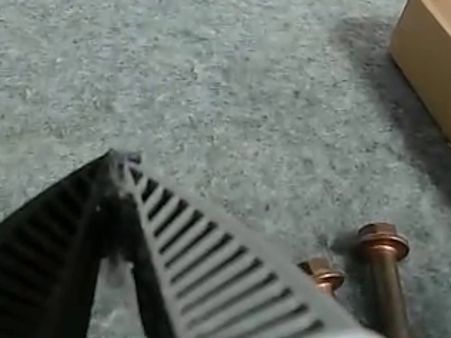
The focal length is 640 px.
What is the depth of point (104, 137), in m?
0.28
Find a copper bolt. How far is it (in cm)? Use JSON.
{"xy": [331, 278], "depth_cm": 22.8}
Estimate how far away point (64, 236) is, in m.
0.11
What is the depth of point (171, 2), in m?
0.36
